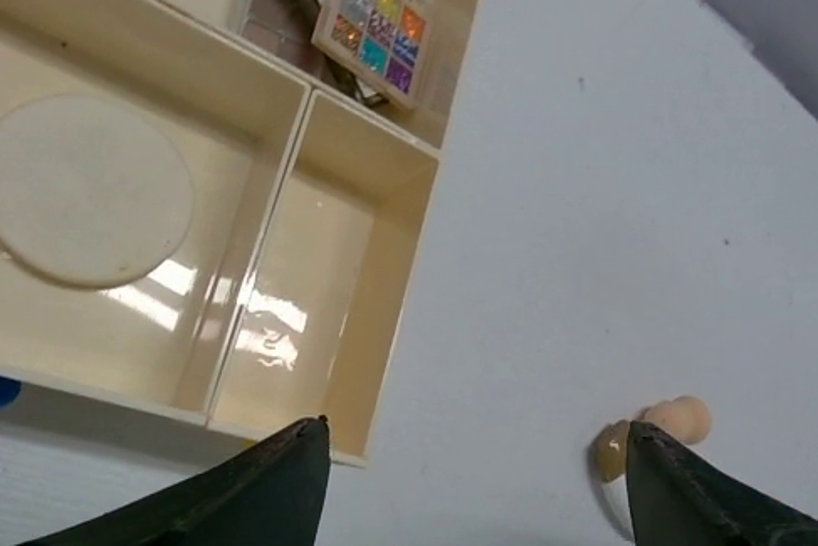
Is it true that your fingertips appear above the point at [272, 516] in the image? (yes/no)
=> yes
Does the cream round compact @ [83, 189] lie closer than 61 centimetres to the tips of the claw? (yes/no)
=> yes
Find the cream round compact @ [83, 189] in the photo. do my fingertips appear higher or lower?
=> lower
